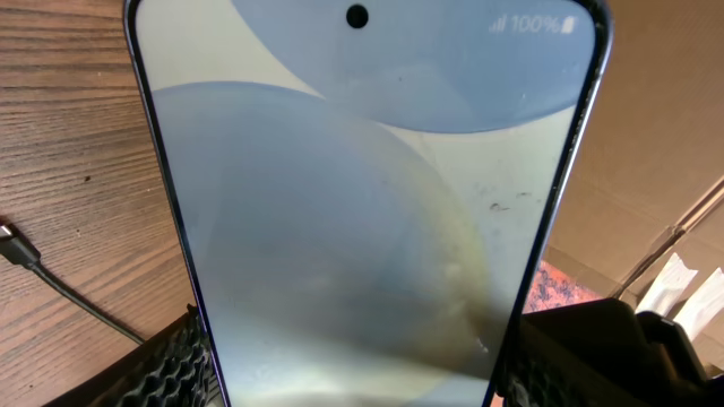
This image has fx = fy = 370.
Quick one: lateral offset from the jaws to the phone?
0.2 centimetres to the right
From the camera, how far is the phone?
6.5 centimetres
Compute the up-down displacement of the phone from the gripper's pointing axis in the end effector's frame.
5.7 centimetres up
